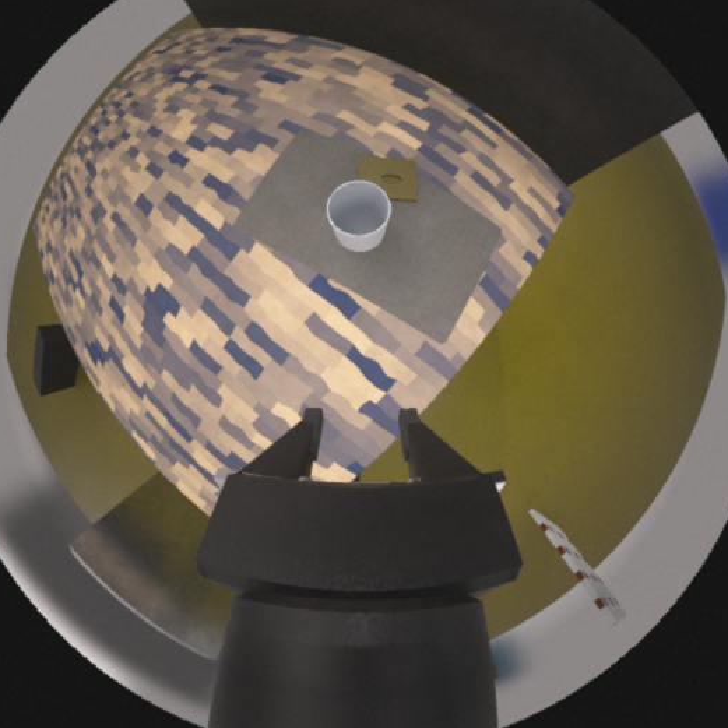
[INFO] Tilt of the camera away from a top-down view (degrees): 11
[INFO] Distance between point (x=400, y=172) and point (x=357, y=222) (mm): 114
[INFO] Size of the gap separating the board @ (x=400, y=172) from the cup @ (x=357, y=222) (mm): 12
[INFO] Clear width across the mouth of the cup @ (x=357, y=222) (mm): 75
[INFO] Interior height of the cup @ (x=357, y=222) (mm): 76
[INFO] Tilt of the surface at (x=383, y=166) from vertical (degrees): 89
